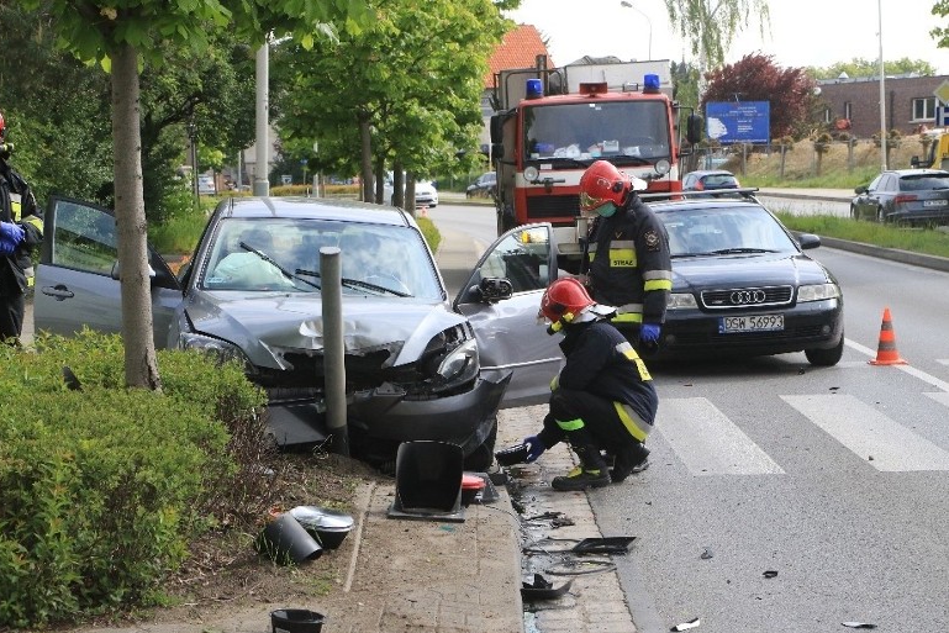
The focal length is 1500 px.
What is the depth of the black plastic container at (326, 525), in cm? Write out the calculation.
Edge pixels: (299, 505), (339, 546)
True size ≈ 24.8 cm
Size in pixels = √((339 − 299)² + (546 − 505)²) = 57 px
Distance from the camera = focal length × true size ÷ size in pixels = 1500 × 24.8 ÷ 57 = 652.6 cm
